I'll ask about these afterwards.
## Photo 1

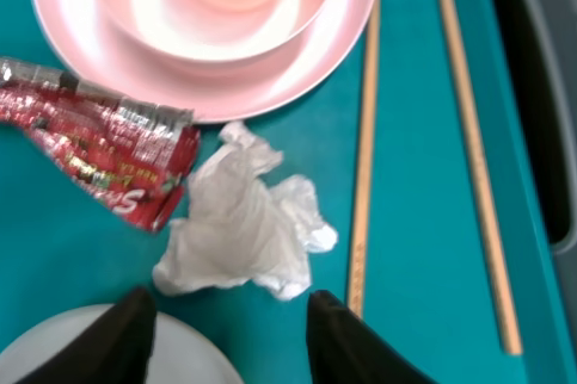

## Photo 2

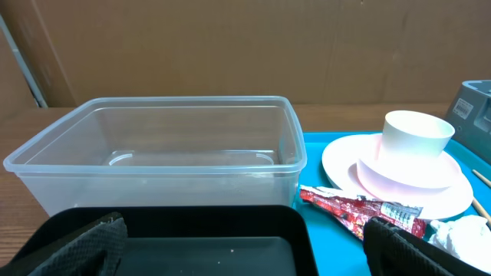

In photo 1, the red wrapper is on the left.
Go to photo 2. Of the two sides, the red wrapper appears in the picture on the right.
